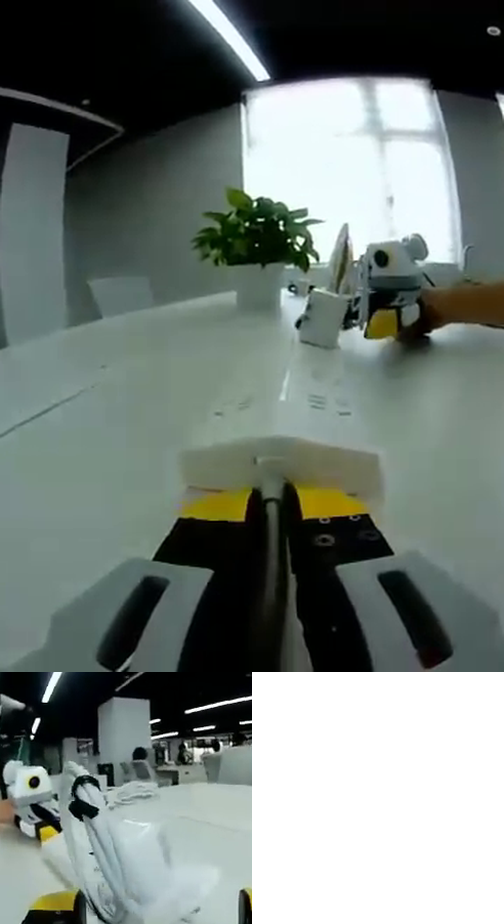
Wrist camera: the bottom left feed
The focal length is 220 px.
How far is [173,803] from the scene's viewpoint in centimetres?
60.8

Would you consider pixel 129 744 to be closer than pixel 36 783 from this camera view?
No

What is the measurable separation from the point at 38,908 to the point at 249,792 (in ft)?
2.527

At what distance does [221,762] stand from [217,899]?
118.5 centimetres

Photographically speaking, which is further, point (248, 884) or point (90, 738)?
point (90, 738)

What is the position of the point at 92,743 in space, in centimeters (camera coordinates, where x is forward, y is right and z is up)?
(591.4, -95.7, 151.7)

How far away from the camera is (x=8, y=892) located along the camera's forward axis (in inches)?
7.76

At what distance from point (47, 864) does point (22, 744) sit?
1.658 meters

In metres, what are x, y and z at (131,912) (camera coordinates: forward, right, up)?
(0.133, 0.001, -0.077)

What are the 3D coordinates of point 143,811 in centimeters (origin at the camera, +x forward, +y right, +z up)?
(53.6, 4.4, -3.4)

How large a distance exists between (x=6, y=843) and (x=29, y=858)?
0.347 ft

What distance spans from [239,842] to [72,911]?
10.60 inches

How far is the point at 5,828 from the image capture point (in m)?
0.470

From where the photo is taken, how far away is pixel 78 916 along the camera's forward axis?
85mm

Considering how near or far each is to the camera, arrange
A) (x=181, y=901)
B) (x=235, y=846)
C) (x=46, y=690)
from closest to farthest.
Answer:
1. (x=181, y=901)
2. (x=235, y=846)
3. (x=46, y=690)

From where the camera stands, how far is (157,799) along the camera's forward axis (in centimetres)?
68.5

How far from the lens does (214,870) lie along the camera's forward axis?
0.215m

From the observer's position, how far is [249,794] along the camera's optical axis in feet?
2.136

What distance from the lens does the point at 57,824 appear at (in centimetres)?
34.9

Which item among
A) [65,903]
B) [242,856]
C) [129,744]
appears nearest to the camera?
[65,903]

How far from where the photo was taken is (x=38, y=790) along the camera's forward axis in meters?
0.392

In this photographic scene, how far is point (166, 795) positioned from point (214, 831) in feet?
1.418

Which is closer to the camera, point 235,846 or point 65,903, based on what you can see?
point 65,903
